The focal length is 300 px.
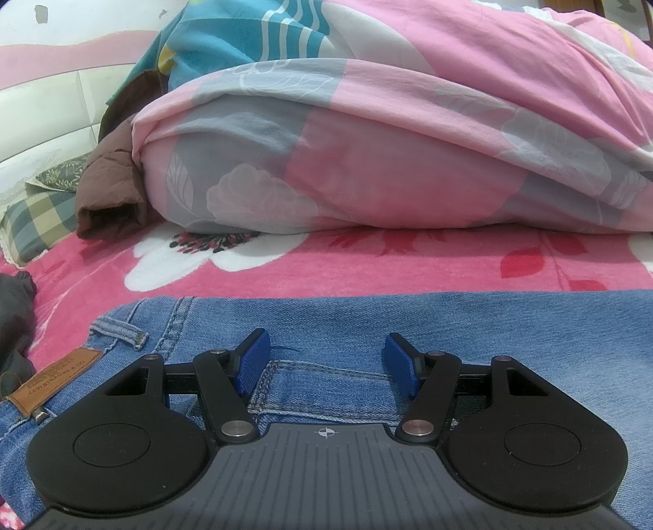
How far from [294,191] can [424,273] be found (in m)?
0.130

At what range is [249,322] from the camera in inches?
6.67

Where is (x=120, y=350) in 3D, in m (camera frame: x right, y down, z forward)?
(-0.123, 0.049, 0.147)

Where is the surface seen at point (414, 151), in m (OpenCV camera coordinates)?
(0.067, -0.090, 0.218)

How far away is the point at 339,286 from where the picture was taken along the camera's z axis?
0.230 m

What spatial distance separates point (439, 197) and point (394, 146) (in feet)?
0.190

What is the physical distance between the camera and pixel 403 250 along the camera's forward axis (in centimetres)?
26.7

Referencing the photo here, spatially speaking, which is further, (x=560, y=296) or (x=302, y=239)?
(x=302, y=239)

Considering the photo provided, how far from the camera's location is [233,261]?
0.280m

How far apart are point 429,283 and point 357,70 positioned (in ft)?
0.591

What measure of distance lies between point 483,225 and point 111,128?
0.588 m

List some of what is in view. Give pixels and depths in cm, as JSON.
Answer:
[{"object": "pink fleece blanket", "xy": [367, 261], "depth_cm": 25.9}]

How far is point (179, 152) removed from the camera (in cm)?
27.4

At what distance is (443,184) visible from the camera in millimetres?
230

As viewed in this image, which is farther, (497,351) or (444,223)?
(444,223)

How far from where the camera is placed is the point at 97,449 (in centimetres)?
4.4

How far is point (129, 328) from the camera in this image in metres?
0.157
